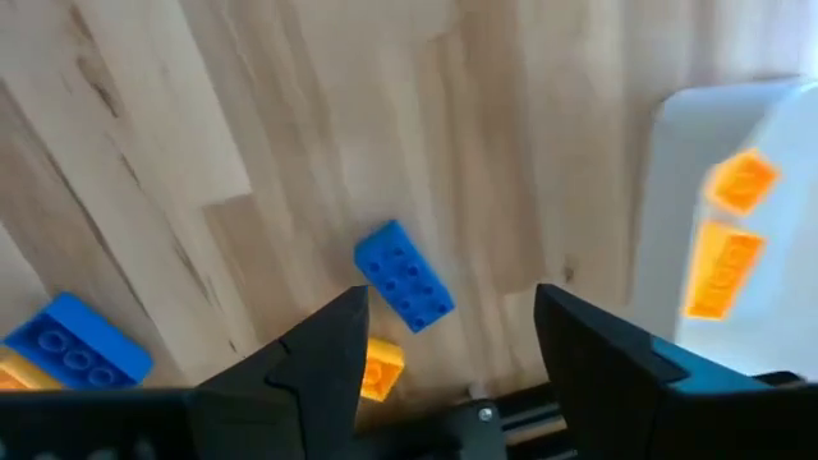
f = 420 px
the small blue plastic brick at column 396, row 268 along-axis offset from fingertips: 13cm.
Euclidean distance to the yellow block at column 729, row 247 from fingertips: 25cm.
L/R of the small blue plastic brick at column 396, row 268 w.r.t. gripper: Left.
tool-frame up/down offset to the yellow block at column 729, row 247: Down: 5cm.
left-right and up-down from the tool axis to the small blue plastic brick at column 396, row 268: Left: 2cm, down: 5cm.
